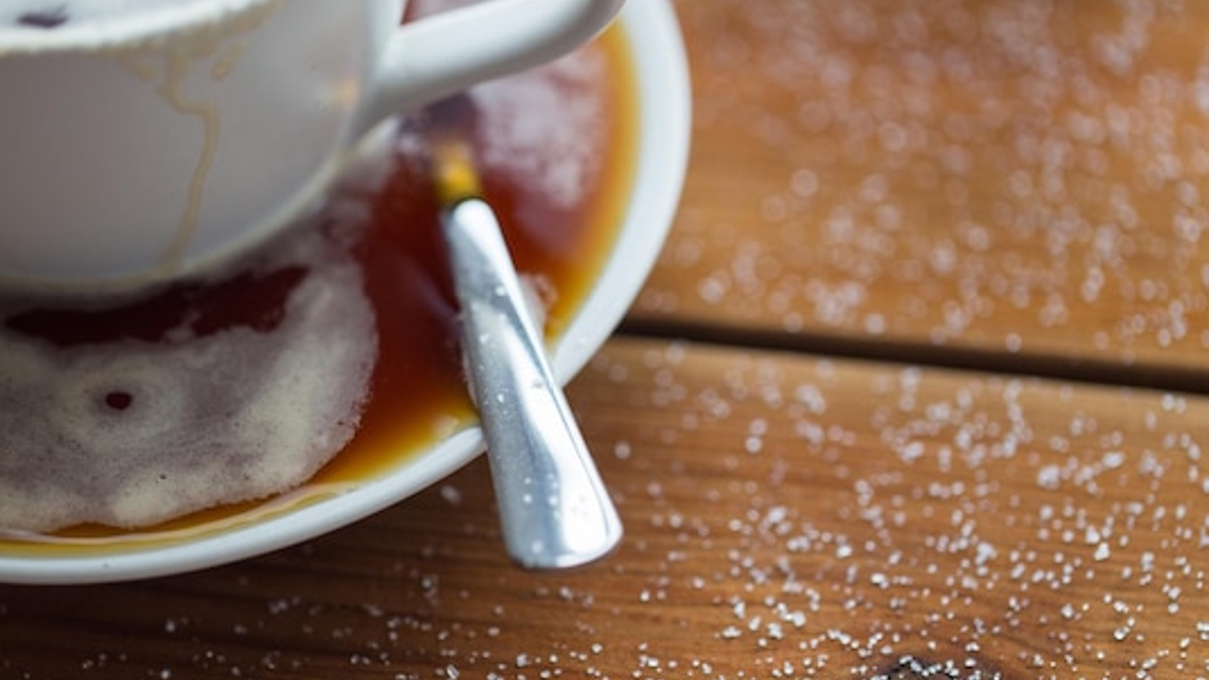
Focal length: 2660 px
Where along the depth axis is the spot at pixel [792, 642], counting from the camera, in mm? around 437mm
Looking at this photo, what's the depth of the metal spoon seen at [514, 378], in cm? around 42.4cm
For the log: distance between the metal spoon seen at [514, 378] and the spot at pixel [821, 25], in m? around 0.151m
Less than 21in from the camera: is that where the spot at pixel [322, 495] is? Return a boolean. true
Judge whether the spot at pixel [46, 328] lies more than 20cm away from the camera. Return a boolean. true
